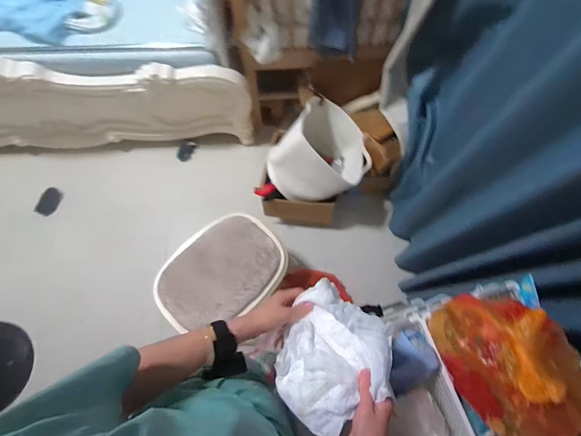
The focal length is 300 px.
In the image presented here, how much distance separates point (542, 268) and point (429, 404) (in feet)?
1.400

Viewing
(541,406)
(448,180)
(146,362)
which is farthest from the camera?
(448,180)

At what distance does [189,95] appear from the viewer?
4.727 ft

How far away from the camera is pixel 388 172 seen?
1.293 m

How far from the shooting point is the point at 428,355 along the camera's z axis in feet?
1.979

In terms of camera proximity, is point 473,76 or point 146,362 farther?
point 473,76

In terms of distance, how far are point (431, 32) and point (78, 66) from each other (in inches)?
51.15

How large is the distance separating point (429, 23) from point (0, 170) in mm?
1959

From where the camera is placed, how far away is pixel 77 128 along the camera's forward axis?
1.491 meters

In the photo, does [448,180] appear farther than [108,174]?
No

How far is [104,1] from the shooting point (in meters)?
1.231

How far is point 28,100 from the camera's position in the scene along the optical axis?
1.325 metres

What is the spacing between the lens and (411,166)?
49.18 inches

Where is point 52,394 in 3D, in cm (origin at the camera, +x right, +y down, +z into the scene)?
(-17.7, 13.2, 23.0)

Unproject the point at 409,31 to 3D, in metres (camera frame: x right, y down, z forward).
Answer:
(0.383, -0.600, 0.967)

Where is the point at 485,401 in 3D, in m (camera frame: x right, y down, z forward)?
(0.335, 0.314, 0.501)

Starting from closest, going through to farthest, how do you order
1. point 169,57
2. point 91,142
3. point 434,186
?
1. point 434,186
2. point 169,57
3. point 91,142

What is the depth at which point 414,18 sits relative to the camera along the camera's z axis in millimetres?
947

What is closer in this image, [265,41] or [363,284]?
[265,41]

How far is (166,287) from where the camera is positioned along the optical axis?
1006 mm

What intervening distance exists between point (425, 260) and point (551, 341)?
0.676 m

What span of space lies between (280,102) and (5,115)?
4.065 ft

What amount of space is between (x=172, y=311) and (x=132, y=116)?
1.000 metres
